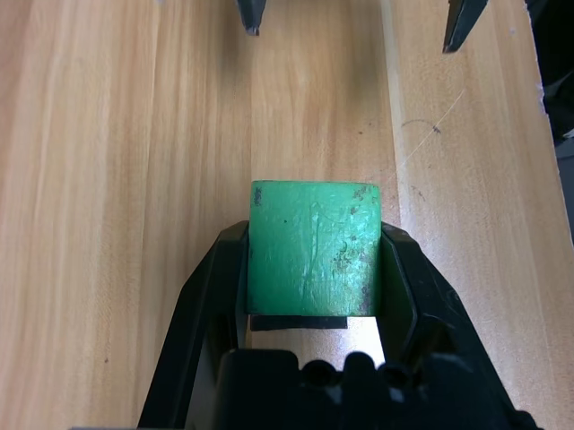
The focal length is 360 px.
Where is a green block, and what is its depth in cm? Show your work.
Pixel: (314, 230)
Edge pixels: (313, 315), (315, 183)
Apparent size = sqrt((315 - 313)**2 + (315 - 183)**2) = 132 px
Physical size ~ 4.0 cm
Distance = focal length * physical size / apparent size = 360 * 4.0 / 132 = 10.9 cm
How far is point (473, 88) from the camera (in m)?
0.213
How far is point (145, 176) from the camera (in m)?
0.202
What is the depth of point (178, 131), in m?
0.209
